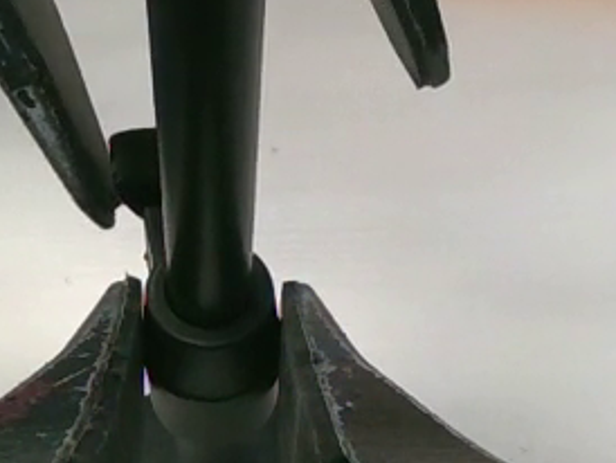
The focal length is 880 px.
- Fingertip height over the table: 19 cm
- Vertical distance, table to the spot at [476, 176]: 0 cm
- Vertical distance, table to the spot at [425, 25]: 22 cm
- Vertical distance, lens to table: 31 cm
